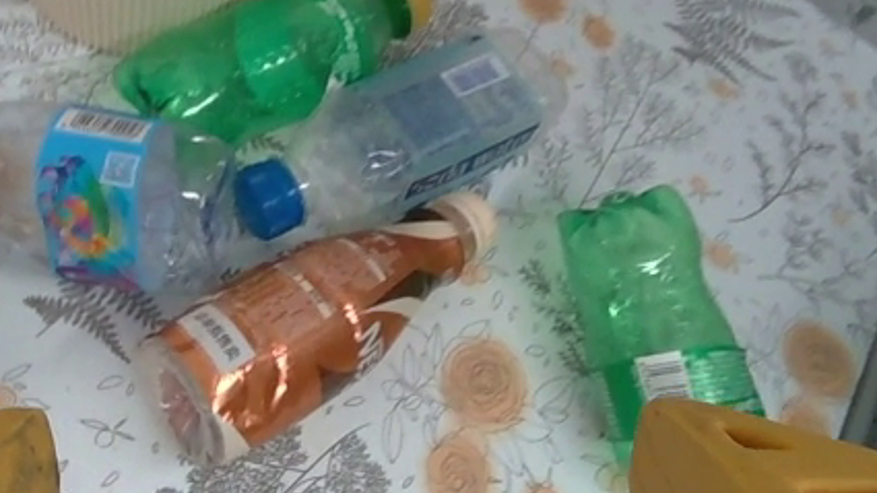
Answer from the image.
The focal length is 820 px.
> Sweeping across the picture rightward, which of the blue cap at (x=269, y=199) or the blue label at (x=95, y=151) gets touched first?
The blue label.
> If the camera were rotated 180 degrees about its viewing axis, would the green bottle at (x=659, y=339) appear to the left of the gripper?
Yes.
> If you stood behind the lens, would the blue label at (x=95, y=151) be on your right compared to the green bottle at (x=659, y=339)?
No.
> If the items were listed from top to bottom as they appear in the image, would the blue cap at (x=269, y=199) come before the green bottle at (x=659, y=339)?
Yes.
